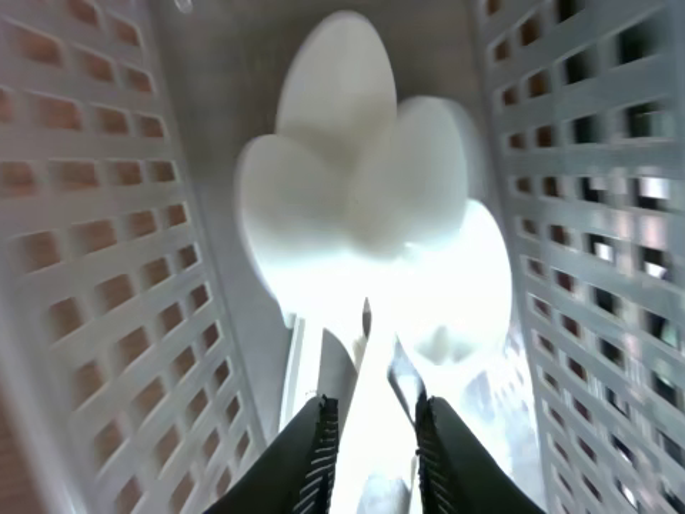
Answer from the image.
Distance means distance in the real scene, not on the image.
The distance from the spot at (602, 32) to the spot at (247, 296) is 13.3 centimeters.
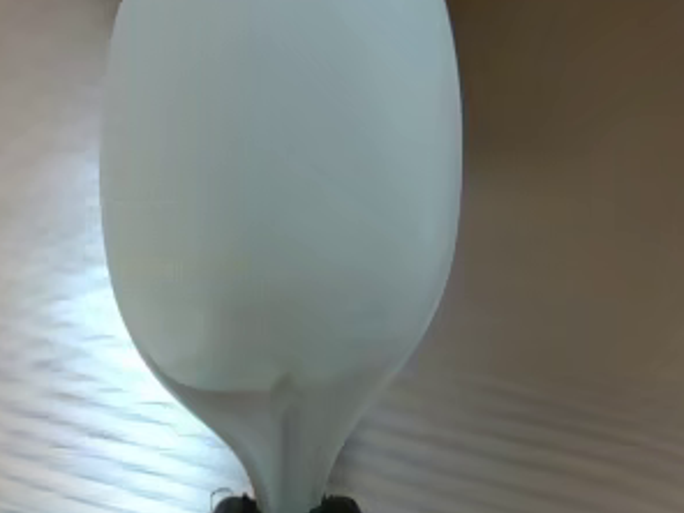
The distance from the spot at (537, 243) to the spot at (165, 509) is 10.9 centimeters.
